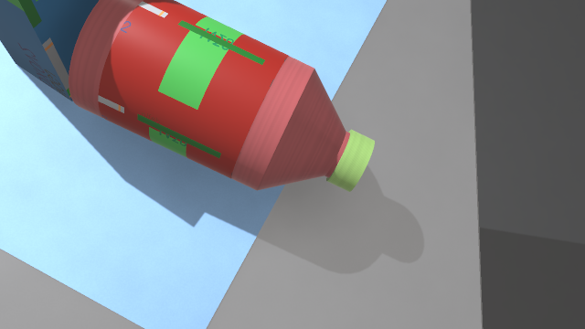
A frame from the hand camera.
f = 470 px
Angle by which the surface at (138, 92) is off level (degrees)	49
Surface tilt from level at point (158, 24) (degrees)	7
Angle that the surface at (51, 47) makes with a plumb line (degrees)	0
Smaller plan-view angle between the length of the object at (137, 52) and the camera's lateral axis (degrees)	23
